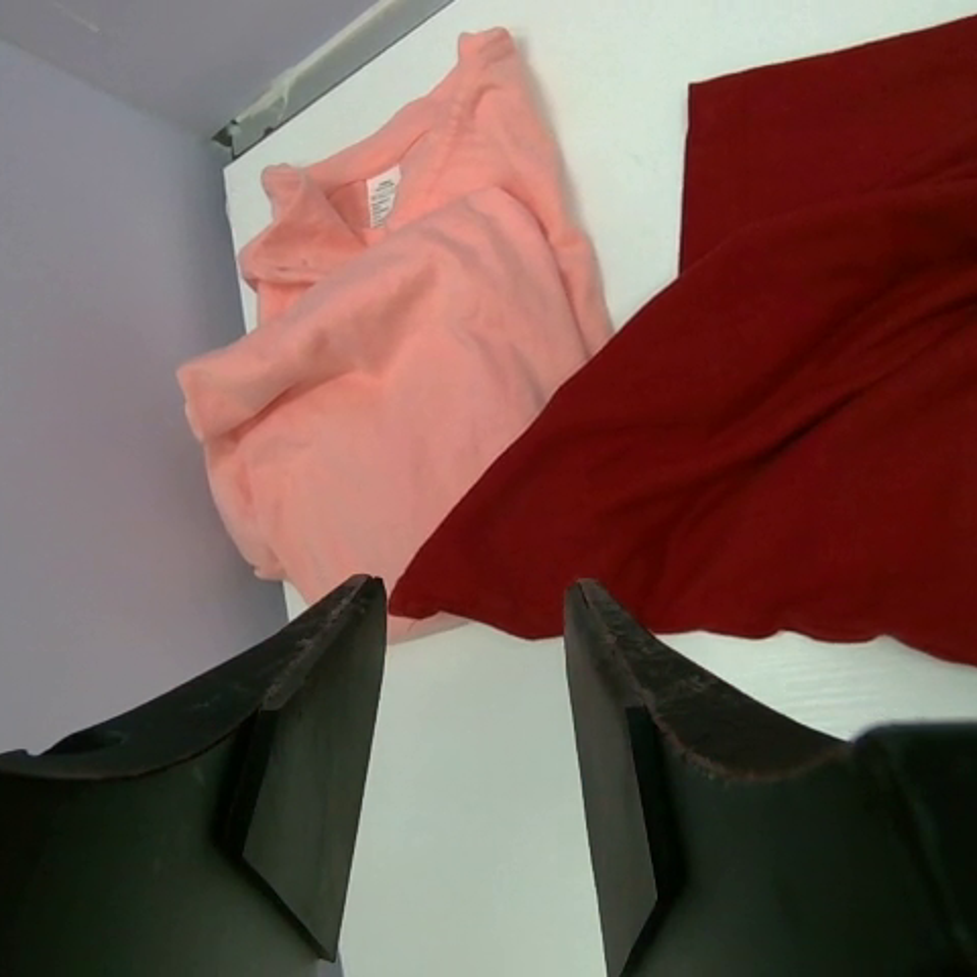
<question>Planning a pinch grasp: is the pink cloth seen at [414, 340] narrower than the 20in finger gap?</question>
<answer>Yes</answer>
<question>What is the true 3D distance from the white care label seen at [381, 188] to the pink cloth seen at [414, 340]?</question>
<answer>5in</answer>
